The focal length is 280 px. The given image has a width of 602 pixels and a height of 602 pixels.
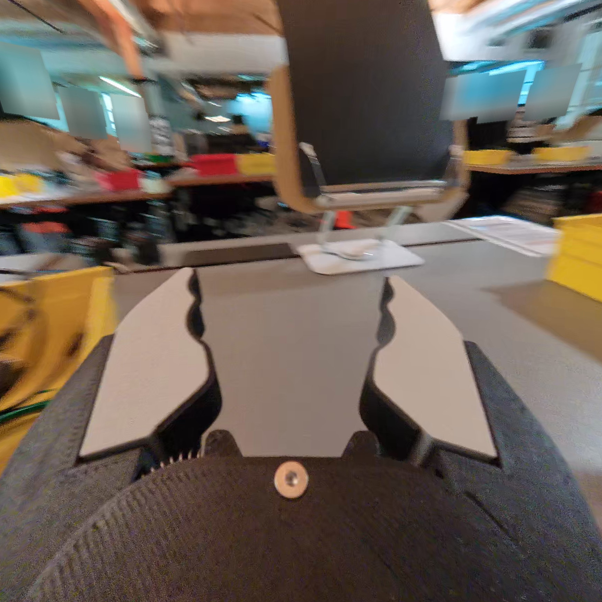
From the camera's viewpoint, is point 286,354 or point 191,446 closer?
point 191,446

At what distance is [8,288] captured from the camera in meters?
0.272

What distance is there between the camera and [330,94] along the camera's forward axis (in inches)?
17.29

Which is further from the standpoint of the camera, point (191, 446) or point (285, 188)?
point (285, 188)

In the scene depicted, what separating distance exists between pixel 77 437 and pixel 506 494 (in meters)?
0.087

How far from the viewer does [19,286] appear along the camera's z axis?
27.5cm

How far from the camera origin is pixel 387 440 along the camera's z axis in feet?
0.242

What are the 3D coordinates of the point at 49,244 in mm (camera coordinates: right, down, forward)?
(-1820, -412, 1965)

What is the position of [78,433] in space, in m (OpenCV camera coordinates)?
(-0.049, 0.029, 0.061)

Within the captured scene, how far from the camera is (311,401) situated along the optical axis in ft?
0.904

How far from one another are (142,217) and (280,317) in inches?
71.87

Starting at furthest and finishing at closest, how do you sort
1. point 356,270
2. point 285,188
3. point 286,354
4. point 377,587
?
point 356,270 > point 285,188 > point 286,354 > point 377,587

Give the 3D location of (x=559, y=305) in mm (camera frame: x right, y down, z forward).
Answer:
(377, 5, 414)

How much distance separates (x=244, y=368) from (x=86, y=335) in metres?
0.184

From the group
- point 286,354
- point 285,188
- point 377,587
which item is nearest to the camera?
point 377,587

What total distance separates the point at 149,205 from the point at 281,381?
1.959 meters

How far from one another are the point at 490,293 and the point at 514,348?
0.144m

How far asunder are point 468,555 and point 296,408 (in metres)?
0.237

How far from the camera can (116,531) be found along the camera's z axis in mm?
45

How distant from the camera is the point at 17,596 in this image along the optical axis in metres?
0.042

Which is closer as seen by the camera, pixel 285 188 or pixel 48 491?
pixel 48 491

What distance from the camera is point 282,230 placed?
3409mm

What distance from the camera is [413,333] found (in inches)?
3.49
